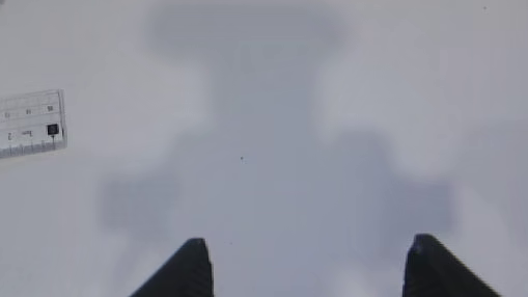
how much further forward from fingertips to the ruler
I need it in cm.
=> 13.5 centimetres
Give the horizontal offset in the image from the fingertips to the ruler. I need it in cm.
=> Left by 13.5 centimetres
